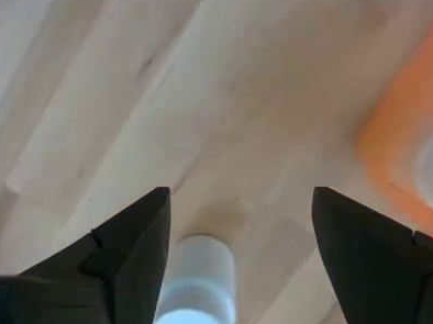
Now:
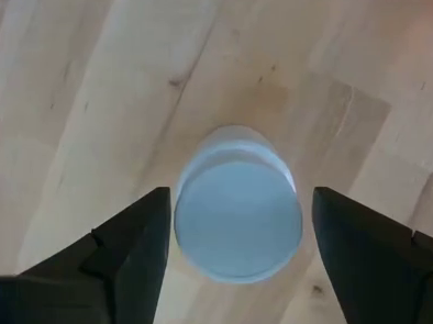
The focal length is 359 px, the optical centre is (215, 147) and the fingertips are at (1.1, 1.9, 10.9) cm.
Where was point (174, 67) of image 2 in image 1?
[168, 176]
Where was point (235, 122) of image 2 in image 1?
[207, 232]
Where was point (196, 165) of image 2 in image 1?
[174, 287]
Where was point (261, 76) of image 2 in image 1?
[228, 201]
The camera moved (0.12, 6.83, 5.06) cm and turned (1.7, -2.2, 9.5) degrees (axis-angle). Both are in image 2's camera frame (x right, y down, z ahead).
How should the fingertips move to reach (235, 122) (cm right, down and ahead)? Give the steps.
Same point in image 1: (207, 232)
Lens distortion: small
With the camera's turn undone = (207, 232) rotated by (-1.7, 2.2, -9.5) degrees = (236, 242)
Disparity in y = 242 - 122 = 120 px
Pixels from centre = 242 - 147 = 95 px
Depth = (focal length · move down - pixels from centre · move ahead) / disparity = (359 · 6.83 - 95 · 5.06) / 120 = (2451.97 - 480.7) / 120 = 1971.27 / 120 = 16.4 cm
Right of the camera = (x - centre x) · depth / focal length = (235 - 215) · 16.4 / 359 = 0.9 cm
Down from the camera = (y - centre y) · depth / focal length = (122 - 147) · 16.4 / 359 = -1.1 cm
Offset = (right, down, depth) - fingertips = (0.9, -1.1, 16.4) - (1.1, 1.9, 10.9) = (-0.2, -3.0, 5.5) cm
Would the fingertips close on that exact spot? no
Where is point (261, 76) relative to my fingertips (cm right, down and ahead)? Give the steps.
Same point in image 1: (228, 201)
Lens distortion: small
With the camera's turn undone = (228, 201) rotated by (-1.7, 2.2, -9.5) degrees = (252, 208)
Disparity in y = 208 - 76 = 132 px
Pixels from centre = 208 - 147 = 61 px
Depth = (focal length · move down - pixels from centre · move ahead) / disparity = (359 · 6.83 - 61 · 5.06) / 132 = (2451.97 - 308.66) / 132 = 2143.31 / 132 = 16.2 cm
Right of the camera = (x - centre x) · depth / focal length = (261 - 215) · 16.2 / 359 = 2.1 cm
Down from the camera = (y - centre y) · depth / focal length = (76 - 147) · 16.2 / 359 = -3.2 cm
Offset = (right, down, depth) - fingertips = (2.1, -3.2, 16.2) - (1.1, 1.9, 10.9) = (1.0, -5.1, 5.3) cm
Would the fingertips close on that exact spot? no
